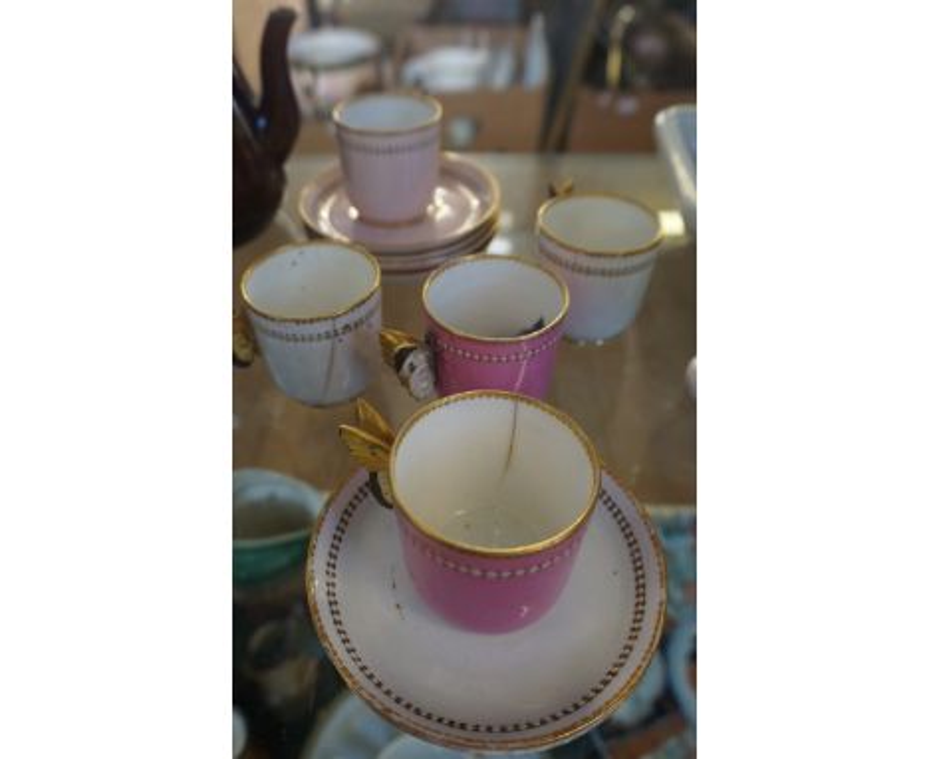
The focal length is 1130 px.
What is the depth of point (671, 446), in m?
0.527
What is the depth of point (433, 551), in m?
0.381
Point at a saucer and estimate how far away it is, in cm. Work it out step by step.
Location: (485, 666)
Edges: (314, 618), (656, 642)
Apparent size = √((656 - 314)² + (642 - 618)²) = 343 px
Actual size ≈ 12.2 cm
Distance from the camera = focal length × actual size / apparent size = 1130 × 12.2 / 343 = 40.2 cm
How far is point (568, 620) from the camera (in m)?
0.410
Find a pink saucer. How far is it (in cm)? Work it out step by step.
Location: (427, 233)
Edges: (300, 217), (499, 203)
Apparent size = √((499 - 300)² + (217 - 203)²) = 199 px
Actual size ≈ 10.6 cm
Distance from the camera = focal length × actual size / apparent size = 1130 × 10.6 / 199 = 60.2 cm
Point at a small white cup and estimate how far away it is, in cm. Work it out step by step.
Location: (314, 318)
Edges: (300, 245), (332, 404)
Apparent size = √((332 - 300)² + (404 - 245)²) = 162 px
Actual size ≈ 7.1 cm
Distance from the camera = focal length × actual size / apparent size = 1130 × 7.1 / 162 = 49.5 cm
